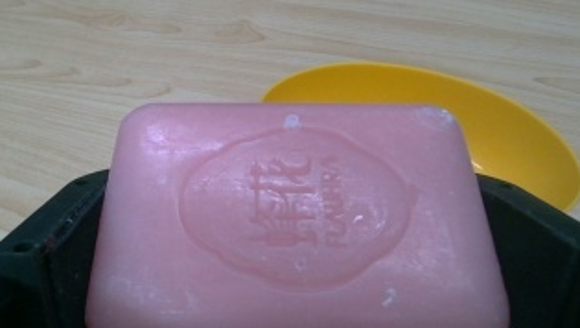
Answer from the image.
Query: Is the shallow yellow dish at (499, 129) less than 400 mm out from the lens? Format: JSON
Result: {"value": true}
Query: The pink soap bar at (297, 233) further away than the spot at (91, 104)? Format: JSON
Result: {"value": false}
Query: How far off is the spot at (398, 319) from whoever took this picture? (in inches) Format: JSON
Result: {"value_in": 2.6}
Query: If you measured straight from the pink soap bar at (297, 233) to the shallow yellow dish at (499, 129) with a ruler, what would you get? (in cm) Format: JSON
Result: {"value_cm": 14.4}
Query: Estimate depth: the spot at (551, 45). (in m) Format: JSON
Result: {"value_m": 0.266}
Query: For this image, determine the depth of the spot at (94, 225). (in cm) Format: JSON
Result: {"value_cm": 7.4}
